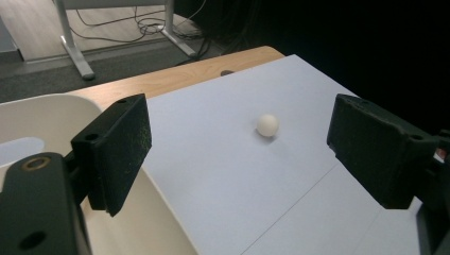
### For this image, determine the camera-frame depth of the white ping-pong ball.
39.9 cm

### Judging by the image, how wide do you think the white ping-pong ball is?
3.7 cm

